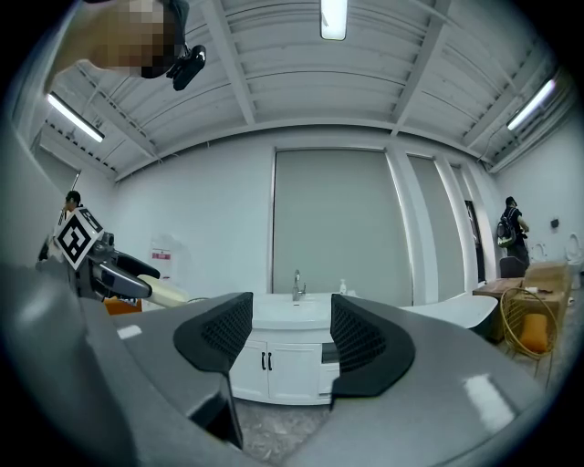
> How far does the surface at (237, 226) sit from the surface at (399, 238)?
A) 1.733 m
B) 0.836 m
A) 1.733 m
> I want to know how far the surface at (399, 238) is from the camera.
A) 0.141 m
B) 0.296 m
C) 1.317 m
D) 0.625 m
C) 1.317 m
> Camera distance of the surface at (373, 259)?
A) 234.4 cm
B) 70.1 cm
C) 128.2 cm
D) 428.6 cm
C) 128.2 cm
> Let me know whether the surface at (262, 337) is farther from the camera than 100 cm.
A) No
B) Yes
A) No
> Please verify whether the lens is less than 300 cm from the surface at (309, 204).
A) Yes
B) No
A) Yes
